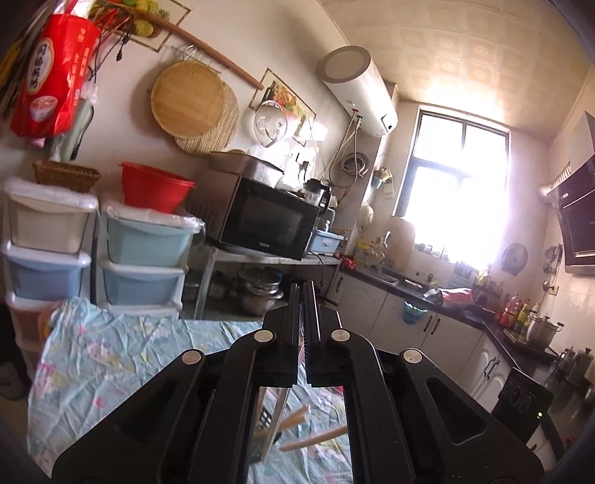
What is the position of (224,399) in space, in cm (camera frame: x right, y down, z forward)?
(-2.0, 4.4, 4.9)

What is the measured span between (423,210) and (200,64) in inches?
85.96

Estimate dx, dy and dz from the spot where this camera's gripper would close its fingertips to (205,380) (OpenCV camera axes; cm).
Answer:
(-3.1, 1.3, -6.8)

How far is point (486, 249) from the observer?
63.36 inches

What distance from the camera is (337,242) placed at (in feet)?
5.503

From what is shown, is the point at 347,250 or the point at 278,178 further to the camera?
the point at 347,250

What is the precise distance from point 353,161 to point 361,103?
21.52 inches

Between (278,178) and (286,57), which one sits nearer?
(278,178)

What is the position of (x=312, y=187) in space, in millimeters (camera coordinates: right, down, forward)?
(90, -284, 1270)

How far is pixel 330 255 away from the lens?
5.531 feet

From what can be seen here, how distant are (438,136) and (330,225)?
1.718 meters

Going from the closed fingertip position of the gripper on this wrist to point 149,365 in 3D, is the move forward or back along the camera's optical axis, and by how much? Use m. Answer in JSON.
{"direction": "forward", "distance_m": 0.250}

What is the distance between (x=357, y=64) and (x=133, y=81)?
133.3cm

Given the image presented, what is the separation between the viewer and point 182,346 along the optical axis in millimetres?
503

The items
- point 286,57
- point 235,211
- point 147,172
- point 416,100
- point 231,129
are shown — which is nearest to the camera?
point 147,172

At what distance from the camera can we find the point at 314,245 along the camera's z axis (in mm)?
1449

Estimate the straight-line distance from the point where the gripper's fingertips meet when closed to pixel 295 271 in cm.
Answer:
179.3

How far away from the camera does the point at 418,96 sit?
6.279 ft

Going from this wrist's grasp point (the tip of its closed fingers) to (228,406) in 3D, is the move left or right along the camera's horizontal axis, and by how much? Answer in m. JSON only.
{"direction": "left", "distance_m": 0.018}

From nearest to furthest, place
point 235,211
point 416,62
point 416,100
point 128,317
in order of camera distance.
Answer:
1. point 128,317
2. point 235,211
3. point 416,62
4. point 416,100

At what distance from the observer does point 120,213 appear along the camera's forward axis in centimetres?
48.4

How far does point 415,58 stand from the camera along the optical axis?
1.385m

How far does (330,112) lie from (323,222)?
3.039 ft

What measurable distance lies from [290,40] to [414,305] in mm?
1957

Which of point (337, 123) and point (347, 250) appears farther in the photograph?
point (347, 250)

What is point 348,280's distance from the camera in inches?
66.59

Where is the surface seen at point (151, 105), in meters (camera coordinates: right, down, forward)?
(-0.569, -0.517, 0.657)
